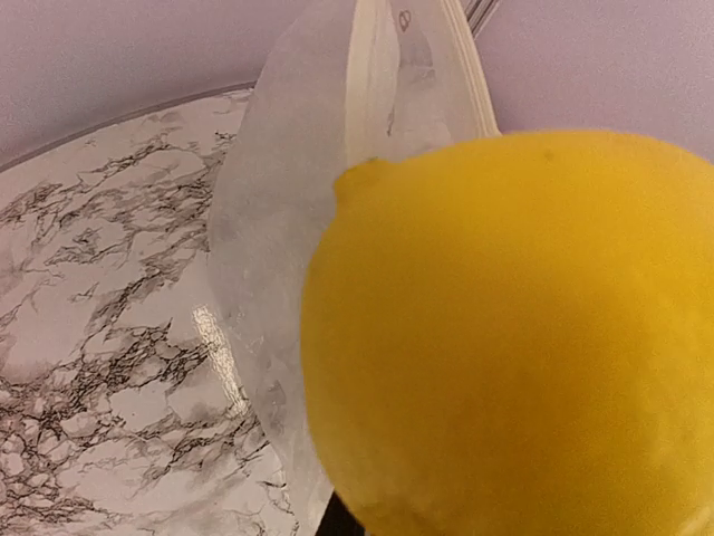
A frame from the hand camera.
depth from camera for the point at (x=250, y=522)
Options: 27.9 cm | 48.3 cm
27.9 cm
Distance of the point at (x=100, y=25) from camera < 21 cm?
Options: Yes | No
No
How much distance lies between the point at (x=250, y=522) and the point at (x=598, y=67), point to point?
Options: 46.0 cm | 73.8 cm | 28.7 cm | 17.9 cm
73.8 cm
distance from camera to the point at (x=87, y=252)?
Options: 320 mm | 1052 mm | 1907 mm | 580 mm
320 mm
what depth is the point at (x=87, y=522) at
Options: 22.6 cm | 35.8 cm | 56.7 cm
22.6 cm
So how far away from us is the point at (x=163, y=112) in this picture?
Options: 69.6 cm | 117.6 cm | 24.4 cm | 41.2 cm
41.2 cm
